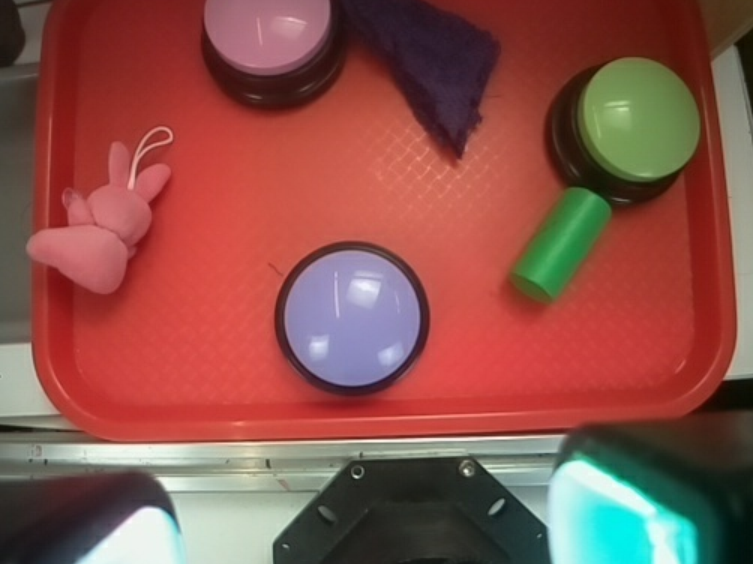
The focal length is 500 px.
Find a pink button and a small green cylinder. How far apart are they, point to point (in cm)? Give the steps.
Pink button: at (270, 27), depth: about 29.9 cm
Small green cylinder: at (563, 243), depth: about 29.5 cm
Gap across the image: about 22.4 cm
Depth gap = 29.9 - 29.5 = 0.4 cm
Straight-line distance = sqrt(gap across the image^2 + depth gap^2) = sqrt(22.4^2 + 0.4^2) = 22.4 cm
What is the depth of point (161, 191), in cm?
32.7
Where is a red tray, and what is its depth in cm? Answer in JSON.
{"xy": [216, 395], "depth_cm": 31.9}
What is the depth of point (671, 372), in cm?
31.7
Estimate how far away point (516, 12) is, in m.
0.330
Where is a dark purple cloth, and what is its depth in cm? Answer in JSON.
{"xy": [426, 48], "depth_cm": 31.5}
